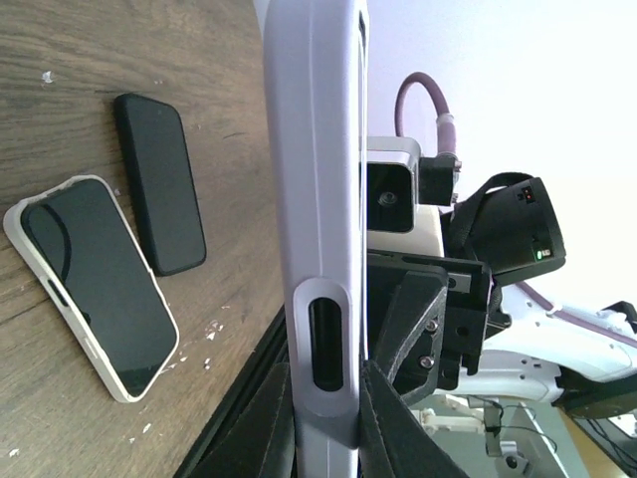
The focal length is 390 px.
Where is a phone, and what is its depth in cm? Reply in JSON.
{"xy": [70, 231], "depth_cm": 24.1}
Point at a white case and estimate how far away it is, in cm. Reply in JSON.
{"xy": [12, 224], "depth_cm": 21.1}
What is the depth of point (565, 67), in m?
0.62
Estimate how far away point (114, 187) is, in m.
0.30
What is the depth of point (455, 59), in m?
0.66
